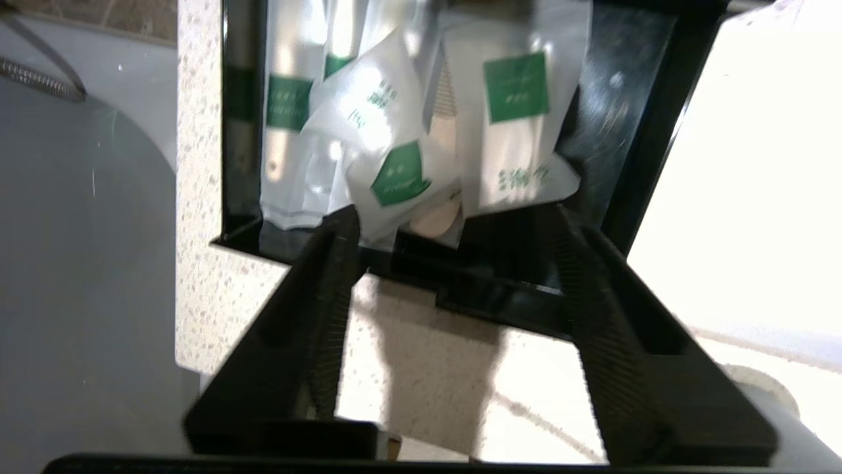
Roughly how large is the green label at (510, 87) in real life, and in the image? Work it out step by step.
Actual size ≈ 2.7 cm
Opposite edges: (486, 92), (546, 82)
Size in the image = sqrt((546 - 486)^2 + (92 - 82)^2) = 61 px
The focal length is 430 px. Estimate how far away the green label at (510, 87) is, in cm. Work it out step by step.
Distance = focal length * actual size / size in the image = 430 * 2.7 / 61 = 19.0 cm
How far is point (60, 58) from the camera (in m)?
0.540
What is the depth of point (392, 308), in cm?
27.6
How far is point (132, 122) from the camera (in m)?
0.556
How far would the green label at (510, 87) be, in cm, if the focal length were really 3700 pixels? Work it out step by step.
Distance = focal length * actual size / size in the image = 3700 * 2.7 / 61 = 163.8 cm
